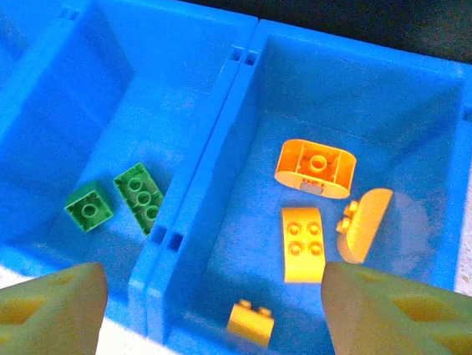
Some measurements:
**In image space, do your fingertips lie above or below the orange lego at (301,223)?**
The fingertips appear below the orange lego at (301,223) in the picture.

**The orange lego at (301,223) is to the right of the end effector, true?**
Yes

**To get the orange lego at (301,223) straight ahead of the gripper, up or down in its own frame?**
Go down.

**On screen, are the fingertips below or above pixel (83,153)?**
The fingertips appear below pixel (83,153) in the photo.

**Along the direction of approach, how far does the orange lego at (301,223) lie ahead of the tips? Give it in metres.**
I'd say 0.153 m.

